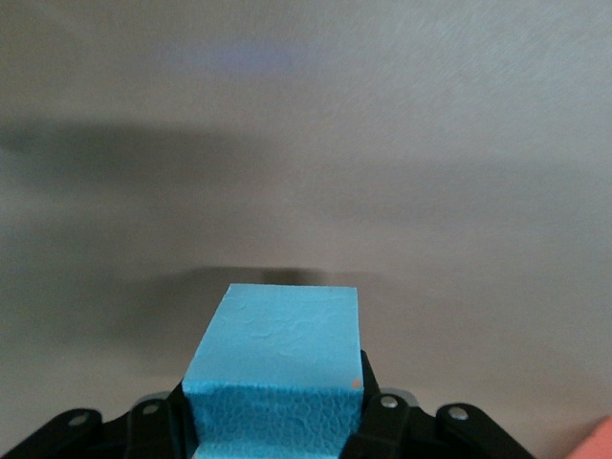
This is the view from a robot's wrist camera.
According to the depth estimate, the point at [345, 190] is 188 mm from the camera.
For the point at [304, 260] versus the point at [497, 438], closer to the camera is the point at [497, 438].
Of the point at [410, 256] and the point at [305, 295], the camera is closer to the point at [305, 295].
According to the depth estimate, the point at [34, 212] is 187 mm from the camera.
